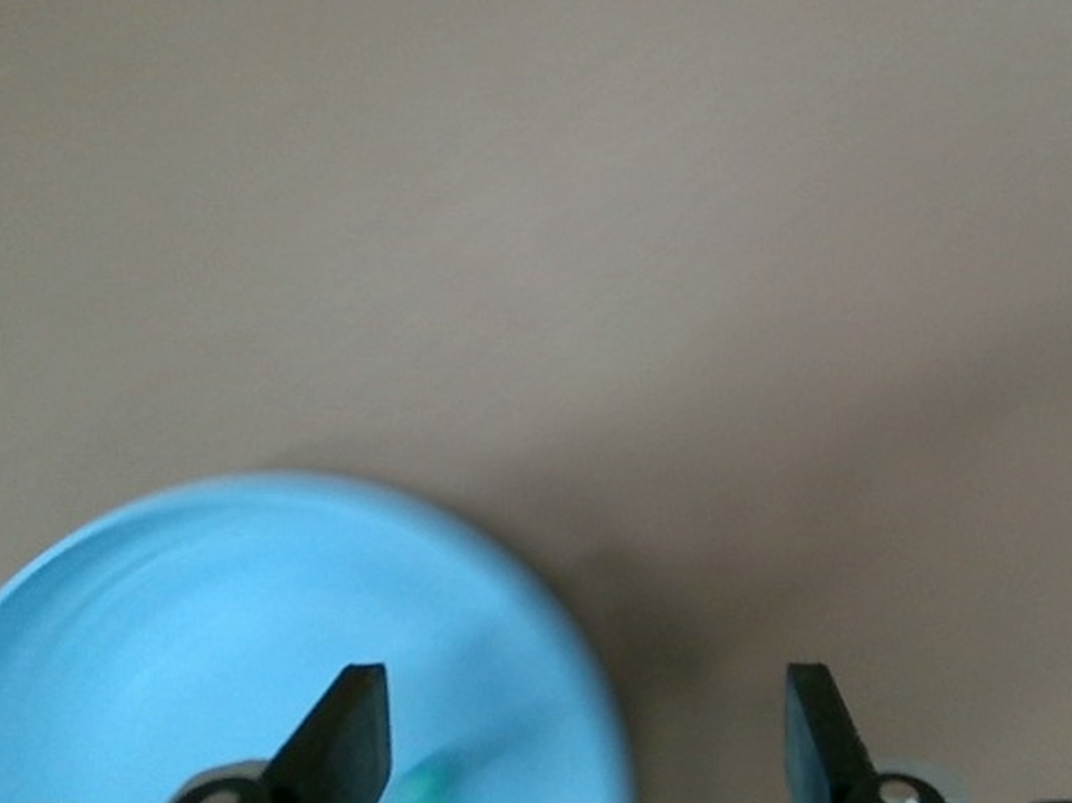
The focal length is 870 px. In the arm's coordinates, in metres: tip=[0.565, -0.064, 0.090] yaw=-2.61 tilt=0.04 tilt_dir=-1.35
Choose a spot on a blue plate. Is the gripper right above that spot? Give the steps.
Blue plate: pixel (172, 639)
Going straight down, the gripper lands at: (603, 564)
Offset right in the picture ≈ -0.124 m
Offset up in the picture ≈ -0.017 m
Picture right, in the arm's axes = (cos(yaw), sin(yaw)) = (cos(-2.61), sin(-2.61)) = (-0.862, -0.507)
Picture up, in the arm's axes = (-sin(yaw), cos(yaw)) = (0.507, -0.862)
Move = offset right × picture right + offset up × picture up = -0.124 × (-0.862, -0.507) + (-0.017) × (0.507, -0.862) = (0.098, 0.078) m
New position = tip + move = (0.565, -0.064) + (0.098, 0.078) = (0.663, 0.014) m
Distance to move = √(0.098² + 0.078²) = 0.125 m
Lined up (within 0.02 m)? 0.125 ≥ 0.02, so no
